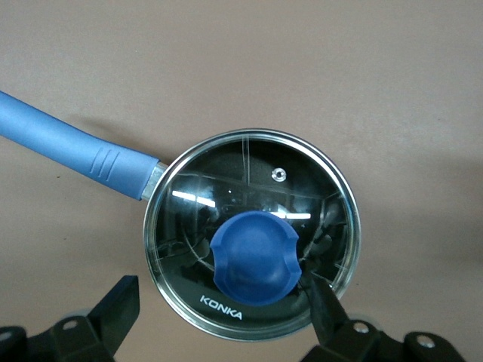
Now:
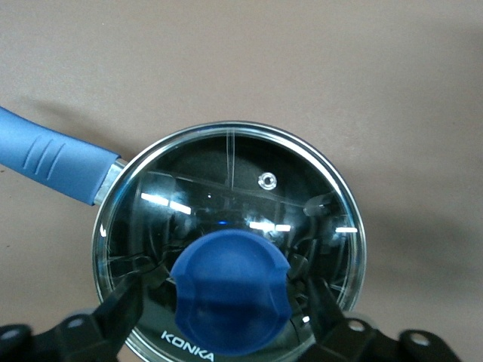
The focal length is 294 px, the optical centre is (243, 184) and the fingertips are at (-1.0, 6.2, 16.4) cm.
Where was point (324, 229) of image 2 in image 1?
[326, 214]
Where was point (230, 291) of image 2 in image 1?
[254, 256]
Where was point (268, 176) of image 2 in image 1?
[279, 171]
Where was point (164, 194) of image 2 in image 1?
[193, 190]
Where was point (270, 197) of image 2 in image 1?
[281, 191]
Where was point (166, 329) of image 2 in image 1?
[203, 294]
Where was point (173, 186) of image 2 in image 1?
[199, 184]
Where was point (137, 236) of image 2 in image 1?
[172, 226]
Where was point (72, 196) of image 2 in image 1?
[125, 193]
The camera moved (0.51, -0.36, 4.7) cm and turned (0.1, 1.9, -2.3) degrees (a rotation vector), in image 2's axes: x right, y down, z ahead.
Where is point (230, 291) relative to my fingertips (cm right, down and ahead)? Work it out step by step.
In image 1: (254, 256)
Lens distortion: small
Without the rotation = (254, 256) rotated by (-0.1, -1.9, 2.3) degrees = (241, 257)
Shift in y = 257 - 291 = -34 px
Pixels from centre = 257 - 184 = 73 px
Depth = (focal length × move down - pixels from centre × move ahead) / shift = (294 × (-0.36) - 73 × 4.7) / (-34) = (-105.84 - 343.1) / (-34) = -448.94 / (-34) = 13.2 cm
Right of the camera = (x - centre x) × depth / focal length = (230 - 243) × 13.2 / 294 = -0.6 cm
Down from the camera = (y - centre y) × depth / focal length = (291 - 184) × 13.2 / 294 = 4.8 cm
Offset = (right, down, depth) - fingertips = (-0.6, 4.8, 13.2) - (-1.0, 6.2, 16.4) = (0.4, -1.4, -3.2) cm
Between the fingers? maybe
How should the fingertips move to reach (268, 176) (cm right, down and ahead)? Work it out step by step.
In image 1: (279, 171)
Lens distortion: small
Without the rotation = (279, 171) rotated by (-0.1, -1.9, 2.3) degrees = (270, 173)
Shift in y = 173 - 176 = -3 px, too small to triangulate
Estimated depth ≈ 18.0 cm
Right of the camera = (x - centre x) × depth / focal length = (268 - 243) × 18.0 / 294 = 1.5 cm
Down from the camera = (y - centre y) × depth / focal length = (176 - 184) × 18.0 / 294 = -0.5 cm
Offset = (right, down, depth) - fingertips = (1.5, -0.5, 18.0) - (-1.0, 6.2, 16.4) = (2.5, -6.7, 1.6) cm
Between the fingers? no
